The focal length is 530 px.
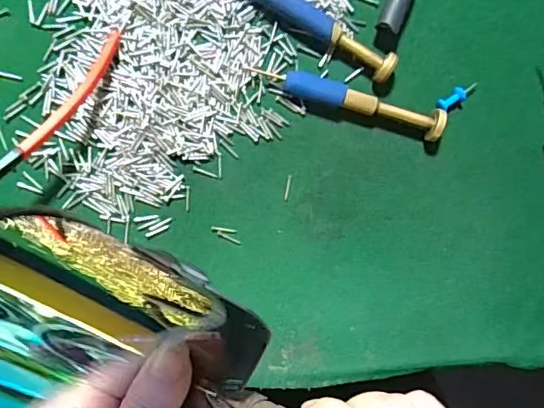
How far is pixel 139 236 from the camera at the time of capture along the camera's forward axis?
254 millimetres

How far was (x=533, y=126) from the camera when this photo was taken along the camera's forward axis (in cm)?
28.1

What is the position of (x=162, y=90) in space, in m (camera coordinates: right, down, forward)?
(-0.052, -0.053, 0.257)

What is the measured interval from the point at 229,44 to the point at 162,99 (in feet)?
0.138

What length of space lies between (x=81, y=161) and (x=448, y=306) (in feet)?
0.638

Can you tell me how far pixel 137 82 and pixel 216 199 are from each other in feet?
0.218

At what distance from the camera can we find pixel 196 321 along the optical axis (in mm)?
199

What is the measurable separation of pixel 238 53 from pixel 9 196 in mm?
127

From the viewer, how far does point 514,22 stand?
0.930ft

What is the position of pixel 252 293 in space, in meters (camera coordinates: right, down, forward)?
(-0.010, 0.044, 0.260)

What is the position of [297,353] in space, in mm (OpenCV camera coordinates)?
(12, 74, 259)

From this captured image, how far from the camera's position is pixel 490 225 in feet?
0.906

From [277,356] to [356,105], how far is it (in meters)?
0.128

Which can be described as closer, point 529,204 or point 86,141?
point 86,141

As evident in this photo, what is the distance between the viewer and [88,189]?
0.251 m

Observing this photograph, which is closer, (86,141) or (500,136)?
(86,141)

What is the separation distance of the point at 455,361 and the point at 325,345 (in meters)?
0.069

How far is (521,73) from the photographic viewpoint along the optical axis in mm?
283

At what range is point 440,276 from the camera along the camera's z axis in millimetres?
271

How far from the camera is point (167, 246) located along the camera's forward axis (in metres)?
0.255
